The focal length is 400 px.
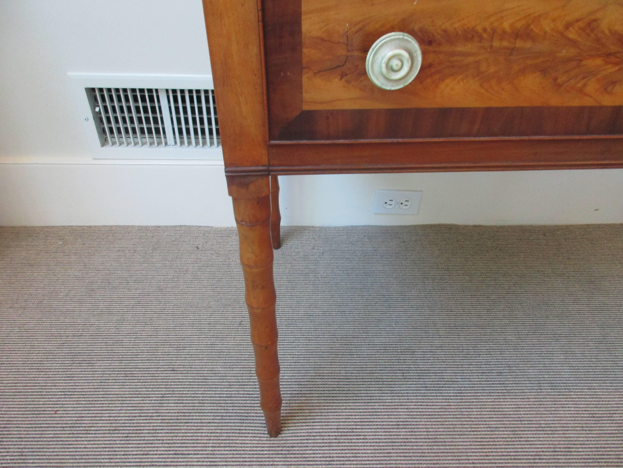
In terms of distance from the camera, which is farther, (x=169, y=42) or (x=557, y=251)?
(x=557, y=251)

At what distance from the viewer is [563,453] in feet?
2.29

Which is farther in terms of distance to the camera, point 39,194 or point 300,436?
point 39,194

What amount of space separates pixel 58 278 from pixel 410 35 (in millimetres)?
1058

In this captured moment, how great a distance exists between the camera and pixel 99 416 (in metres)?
0.75

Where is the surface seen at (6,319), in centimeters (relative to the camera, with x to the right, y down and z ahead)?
(-72, 20, 94)

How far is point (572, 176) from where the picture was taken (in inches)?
47.8

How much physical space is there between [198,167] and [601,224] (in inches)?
50.4

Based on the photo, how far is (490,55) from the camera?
1.37 ft

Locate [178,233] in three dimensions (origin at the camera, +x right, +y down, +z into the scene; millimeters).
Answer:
(-406, -2, 1218)

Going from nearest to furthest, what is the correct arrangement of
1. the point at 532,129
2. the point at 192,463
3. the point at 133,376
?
the point at 532,129
the point at 192,463
the point at 133,376

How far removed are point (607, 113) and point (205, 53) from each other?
854 mm

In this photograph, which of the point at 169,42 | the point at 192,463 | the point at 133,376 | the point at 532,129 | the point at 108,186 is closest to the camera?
the point at 532,129

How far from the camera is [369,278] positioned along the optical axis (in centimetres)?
107

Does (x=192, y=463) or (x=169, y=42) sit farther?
(x=169, y=42)

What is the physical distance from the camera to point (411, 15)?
15.6 inches

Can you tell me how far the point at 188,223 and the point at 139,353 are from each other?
48 cm

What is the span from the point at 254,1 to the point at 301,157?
0.55 feet

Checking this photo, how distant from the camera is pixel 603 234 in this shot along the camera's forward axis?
1.25 meters

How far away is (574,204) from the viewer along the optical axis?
1.26 m

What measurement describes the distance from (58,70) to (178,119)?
31 cm

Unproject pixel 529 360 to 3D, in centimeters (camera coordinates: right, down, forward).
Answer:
(47, 27, 86)

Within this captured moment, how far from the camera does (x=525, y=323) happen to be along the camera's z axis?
940 mm
